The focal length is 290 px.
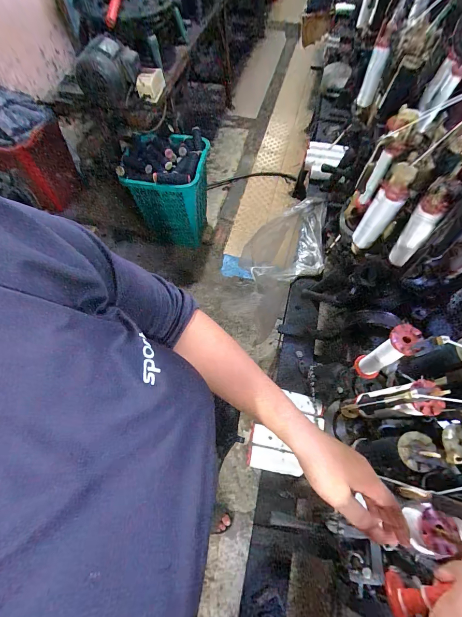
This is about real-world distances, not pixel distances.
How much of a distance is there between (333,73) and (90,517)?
1437 millimetres

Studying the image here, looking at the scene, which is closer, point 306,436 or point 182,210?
point 306,436

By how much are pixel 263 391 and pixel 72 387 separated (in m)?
0.22

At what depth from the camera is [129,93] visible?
1.19 m

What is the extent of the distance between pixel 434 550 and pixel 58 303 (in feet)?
1.39

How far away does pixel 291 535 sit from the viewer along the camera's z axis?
1.941ft

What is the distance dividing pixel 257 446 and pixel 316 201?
2.494 feet

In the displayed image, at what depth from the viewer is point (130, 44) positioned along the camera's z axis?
98.2 centimetres

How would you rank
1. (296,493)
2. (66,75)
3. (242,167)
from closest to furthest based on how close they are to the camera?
1. (296,493)
2. (66,75)
3. (242,167)

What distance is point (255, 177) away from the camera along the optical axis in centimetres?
197.8

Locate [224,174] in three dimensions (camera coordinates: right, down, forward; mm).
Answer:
(-49, -931, 2037)

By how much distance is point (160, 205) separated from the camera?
1517mm

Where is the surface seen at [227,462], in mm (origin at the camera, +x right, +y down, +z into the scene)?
(-16, 650, 1240)

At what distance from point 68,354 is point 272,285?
78.3 cm

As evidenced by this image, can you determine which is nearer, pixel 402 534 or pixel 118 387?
pixel 118 387

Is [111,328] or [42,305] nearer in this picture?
[42,305]

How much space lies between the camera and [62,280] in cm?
20.8

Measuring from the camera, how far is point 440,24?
0.67m

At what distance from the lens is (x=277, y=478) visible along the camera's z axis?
642 mm

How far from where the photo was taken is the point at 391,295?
66.1cm

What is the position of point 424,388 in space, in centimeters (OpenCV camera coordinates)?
(23.6, 9.8, 35.7)

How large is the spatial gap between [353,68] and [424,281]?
3.135ft

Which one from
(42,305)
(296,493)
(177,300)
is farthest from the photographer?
(296,493)
